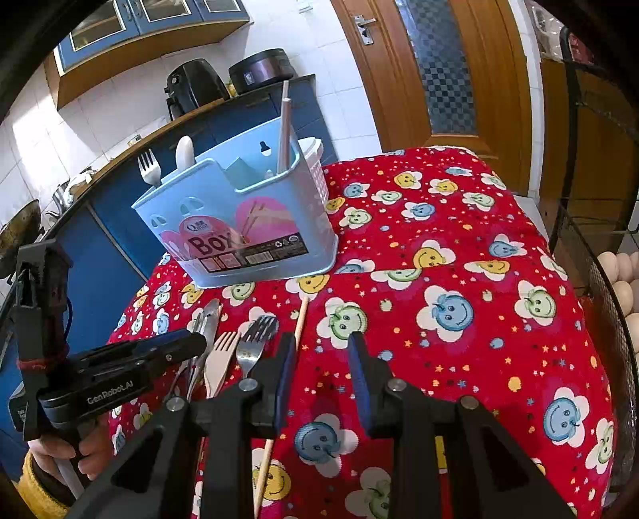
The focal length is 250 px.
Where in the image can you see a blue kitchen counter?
(119, 168)

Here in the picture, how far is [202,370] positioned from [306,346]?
9.5cm

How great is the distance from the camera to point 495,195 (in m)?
0.219

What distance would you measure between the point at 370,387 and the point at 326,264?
166 millimetres

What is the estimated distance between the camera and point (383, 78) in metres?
0.889

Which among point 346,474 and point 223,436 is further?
point 346,474

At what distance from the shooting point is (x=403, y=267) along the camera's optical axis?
20.5 cm

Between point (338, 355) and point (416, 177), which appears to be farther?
point (416, 177)

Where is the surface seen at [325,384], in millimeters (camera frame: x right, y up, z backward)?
(3, -71, -151)

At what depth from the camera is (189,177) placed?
166 mm

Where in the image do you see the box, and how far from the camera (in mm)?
(236, 223), 199 mm

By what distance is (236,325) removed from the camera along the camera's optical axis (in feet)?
0.694

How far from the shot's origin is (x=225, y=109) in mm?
686

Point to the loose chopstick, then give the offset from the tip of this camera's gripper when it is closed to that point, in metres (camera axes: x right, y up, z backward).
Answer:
(302, 319), offset (-0.015, 0.004, -0.057)

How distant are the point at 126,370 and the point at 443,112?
139.3cm

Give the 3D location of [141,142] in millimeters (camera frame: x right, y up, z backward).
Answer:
(-493, 371, -460)

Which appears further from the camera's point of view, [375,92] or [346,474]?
[375,92]

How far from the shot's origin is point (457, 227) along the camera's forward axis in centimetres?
21.1

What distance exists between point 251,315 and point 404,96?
127.1cm

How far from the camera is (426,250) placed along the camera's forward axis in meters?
0.205

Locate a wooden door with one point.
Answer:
[431,72]
